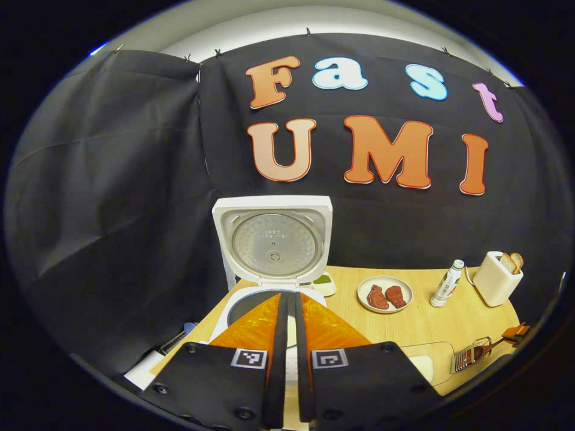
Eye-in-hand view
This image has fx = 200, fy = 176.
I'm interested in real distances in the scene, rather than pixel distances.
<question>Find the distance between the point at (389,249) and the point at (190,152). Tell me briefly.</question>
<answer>It's about 1.071 m.</answer>
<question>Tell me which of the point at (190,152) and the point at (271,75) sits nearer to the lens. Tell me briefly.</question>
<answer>That's the point at (271,75).</answer>
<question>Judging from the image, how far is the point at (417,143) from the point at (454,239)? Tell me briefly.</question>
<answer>Approximately 0.516 m.</answer>
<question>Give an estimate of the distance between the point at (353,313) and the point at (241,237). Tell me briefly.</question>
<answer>~0.426 m</answer>
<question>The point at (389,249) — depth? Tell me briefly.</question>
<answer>0.720 m, roughly.</answer>
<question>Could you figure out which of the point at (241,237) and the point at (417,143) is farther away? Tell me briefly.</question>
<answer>The point at (417,143) lies farther out.</answer>
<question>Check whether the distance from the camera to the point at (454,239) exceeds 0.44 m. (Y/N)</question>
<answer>Y</answer>
